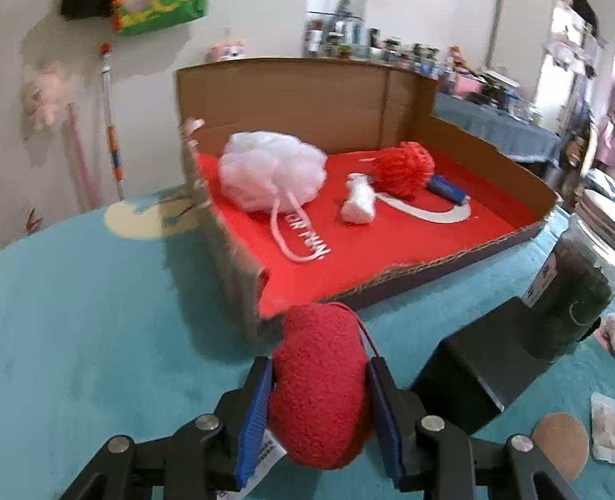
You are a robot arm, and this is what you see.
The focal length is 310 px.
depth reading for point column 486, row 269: 25.7 cm
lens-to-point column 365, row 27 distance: 117.4 cm
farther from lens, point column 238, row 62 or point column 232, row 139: point column 238, row 62
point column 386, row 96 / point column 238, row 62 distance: 21.6 cm
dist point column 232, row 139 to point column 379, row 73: 25.2 cm
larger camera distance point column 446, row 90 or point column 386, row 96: point column 446, row 90
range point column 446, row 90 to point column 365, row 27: 50.0 cm
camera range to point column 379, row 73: 37.1 cm
